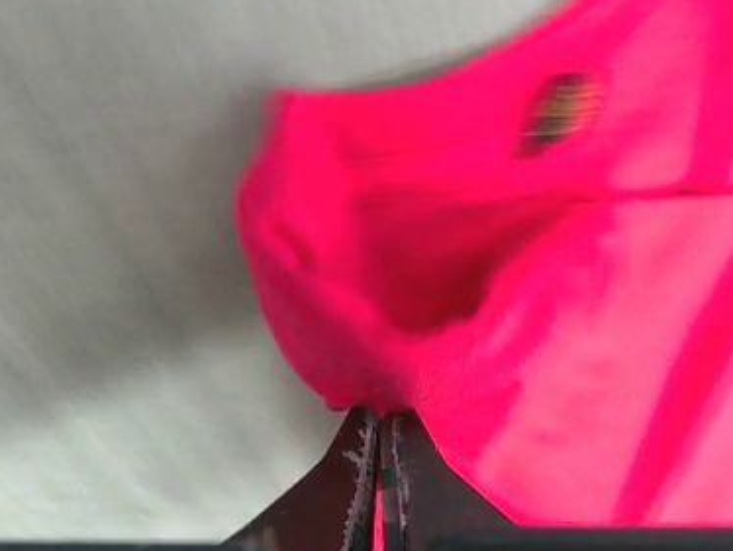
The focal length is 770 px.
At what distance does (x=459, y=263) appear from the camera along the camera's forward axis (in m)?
0.182

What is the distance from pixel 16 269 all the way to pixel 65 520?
5.4cm

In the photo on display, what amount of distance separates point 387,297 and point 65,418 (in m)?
0.072

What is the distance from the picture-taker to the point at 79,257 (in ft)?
0.481

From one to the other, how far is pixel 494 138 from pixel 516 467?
92 mm

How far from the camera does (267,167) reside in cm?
15.8

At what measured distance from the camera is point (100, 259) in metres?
0.149

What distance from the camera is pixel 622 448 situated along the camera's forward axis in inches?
9.20

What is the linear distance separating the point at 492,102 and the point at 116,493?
120 millimetres

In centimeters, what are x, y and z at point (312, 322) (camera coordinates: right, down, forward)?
(-1.1, 1.0, 16.3)

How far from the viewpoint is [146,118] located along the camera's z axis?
14.6cm

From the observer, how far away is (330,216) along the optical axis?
0.165 m

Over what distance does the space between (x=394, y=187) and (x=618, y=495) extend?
0.133m

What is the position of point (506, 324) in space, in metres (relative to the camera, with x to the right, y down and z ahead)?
(0.034, 0.012, 0.185)

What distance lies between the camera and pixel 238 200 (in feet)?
0.521

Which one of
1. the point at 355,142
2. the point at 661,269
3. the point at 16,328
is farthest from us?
the point at 661,269

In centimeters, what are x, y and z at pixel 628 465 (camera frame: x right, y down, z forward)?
(8.3, 6.0, 23.6)

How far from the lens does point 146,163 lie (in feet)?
0.487

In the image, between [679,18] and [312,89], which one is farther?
[679,18]

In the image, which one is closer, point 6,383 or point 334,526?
point 334,526

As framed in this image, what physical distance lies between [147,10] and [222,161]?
3.0cm

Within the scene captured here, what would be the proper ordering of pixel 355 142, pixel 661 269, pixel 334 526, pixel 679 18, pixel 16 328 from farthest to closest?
pixel 661 269, pixel 679 18, pixel 355 142, pixel 16 328, pixel 334 526

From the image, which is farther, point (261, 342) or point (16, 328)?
point (261, 342)
